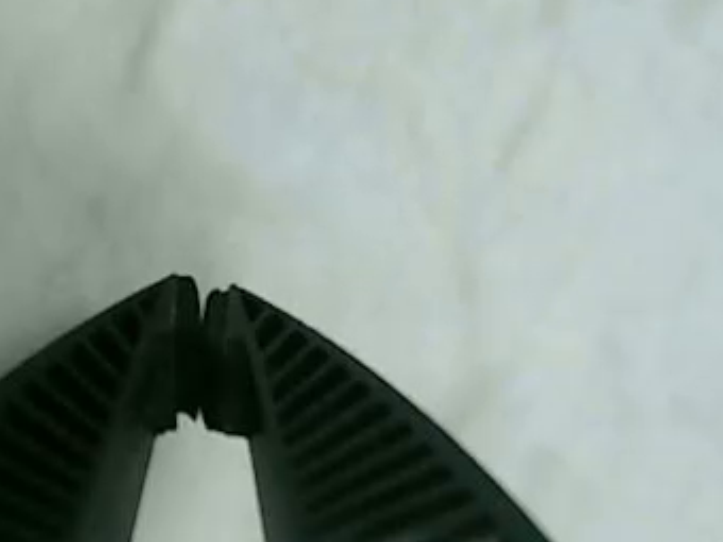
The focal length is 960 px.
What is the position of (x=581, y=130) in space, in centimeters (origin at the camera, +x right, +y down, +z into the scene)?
(3.3, -2.2, 15.0)

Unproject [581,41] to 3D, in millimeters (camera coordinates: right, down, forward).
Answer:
(34, -35, 150)

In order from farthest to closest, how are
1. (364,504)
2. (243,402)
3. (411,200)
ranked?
(411,200), (243,402), (364,504)

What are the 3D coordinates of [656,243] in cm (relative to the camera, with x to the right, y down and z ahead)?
(4.5, -0.4, 15.2)

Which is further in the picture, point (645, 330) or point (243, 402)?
point (645, 330)

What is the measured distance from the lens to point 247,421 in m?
0.114

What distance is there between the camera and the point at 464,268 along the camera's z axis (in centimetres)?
14.6

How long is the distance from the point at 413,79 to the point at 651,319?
51mm

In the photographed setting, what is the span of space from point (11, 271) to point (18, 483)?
46 mm

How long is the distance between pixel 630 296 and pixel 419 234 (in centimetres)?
3.4

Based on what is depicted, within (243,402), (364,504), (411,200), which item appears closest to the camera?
(364,504)

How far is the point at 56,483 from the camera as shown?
94 mm

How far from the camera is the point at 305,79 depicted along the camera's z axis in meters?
0.141

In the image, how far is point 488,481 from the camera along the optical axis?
0.098 meters

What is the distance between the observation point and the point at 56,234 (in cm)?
13.4

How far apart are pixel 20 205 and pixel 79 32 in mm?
27

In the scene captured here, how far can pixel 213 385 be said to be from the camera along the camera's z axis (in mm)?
125

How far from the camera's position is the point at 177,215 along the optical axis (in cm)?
13.7

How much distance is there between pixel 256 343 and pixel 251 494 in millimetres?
32

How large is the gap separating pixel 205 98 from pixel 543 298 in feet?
0.193

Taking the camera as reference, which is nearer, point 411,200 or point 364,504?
point 364,504

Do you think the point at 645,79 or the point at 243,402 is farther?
the point at 645,79

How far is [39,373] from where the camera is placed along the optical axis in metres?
0.109
